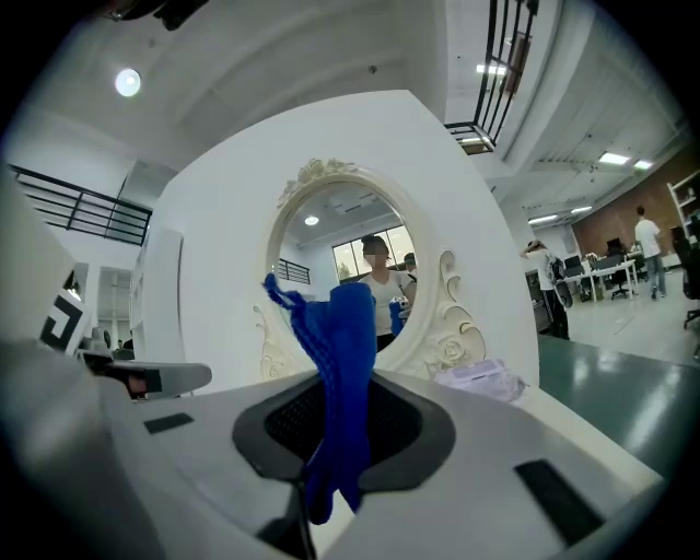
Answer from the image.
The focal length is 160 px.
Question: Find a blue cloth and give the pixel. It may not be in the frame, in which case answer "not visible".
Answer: (343,328)

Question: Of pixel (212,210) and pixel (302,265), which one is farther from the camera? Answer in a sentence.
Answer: That would be pixel (212,210).

